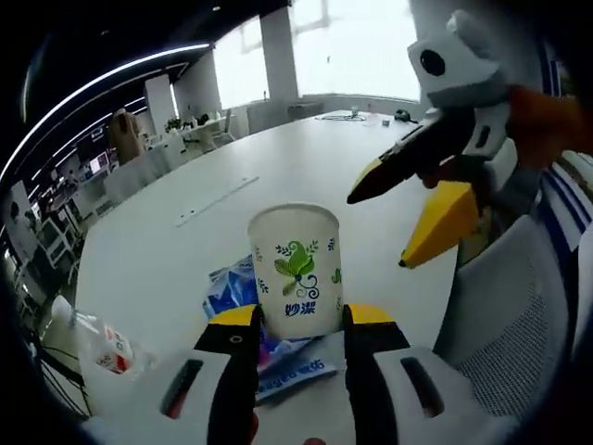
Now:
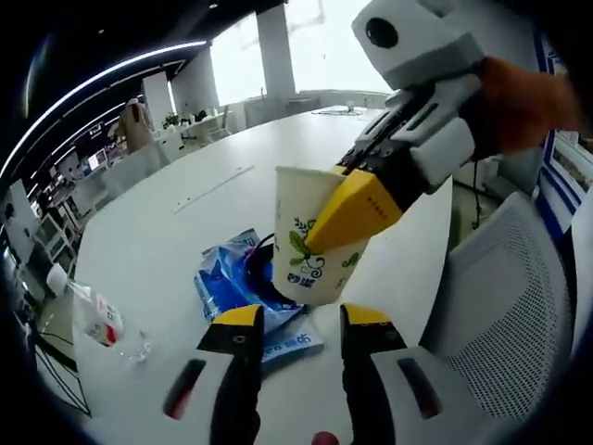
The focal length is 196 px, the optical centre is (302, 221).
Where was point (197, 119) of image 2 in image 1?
[200, 122]
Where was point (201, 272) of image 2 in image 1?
[210, 297]
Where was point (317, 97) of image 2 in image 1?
[320, 102]
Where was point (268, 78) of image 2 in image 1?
[271, 82]
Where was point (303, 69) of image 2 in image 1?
[307, 74]
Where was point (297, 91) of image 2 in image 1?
[301, 95]
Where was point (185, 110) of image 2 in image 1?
[188, 114]
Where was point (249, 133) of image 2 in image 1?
[252, 140]
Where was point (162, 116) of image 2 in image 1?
[165, 119]
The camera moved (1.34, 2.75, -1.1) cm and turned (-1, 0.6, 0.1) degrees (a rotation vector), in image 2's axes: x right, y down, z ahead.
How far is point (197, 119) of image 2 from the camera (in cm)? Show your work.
In image 1: (200, 122)
Lens distortion: too large to triangulate
Depth ≈ 290.0 cm
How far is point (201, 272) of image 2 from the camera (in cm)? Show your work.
In image 1: (210, 297)
Lens distortion: too large to triangulate
Depth ≈ 24.4 cm
